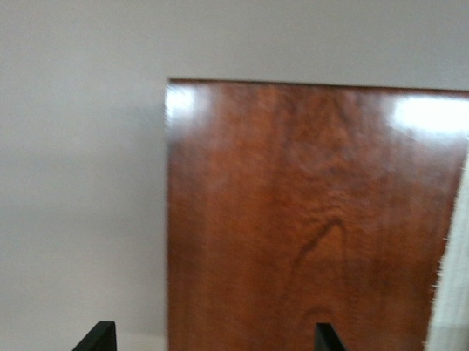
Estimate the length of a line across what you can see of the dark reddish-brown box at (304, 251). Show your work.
Physical size ≈ 25.1 cm
Endpoints: (167, 245), (440, 258)
Size in the image = √((440 - 167)² + (258 - 245)²) = 273 px
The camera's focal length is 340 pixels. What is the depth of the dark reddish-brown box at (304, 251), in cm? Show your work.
Distance = focal length · physical size / size in the image = 340 · 25.1 / 273 = 31.3 cm
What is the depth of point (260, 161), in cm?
30.0
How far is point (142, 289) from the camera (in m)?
0.583
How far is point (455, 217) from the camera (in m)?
0.377
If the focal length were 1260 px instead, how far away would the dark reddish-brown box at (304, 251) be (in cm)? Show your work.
Distance = focal length · physical size / size in the image = 1260 · 25.1 / 273 = 115.8 cm
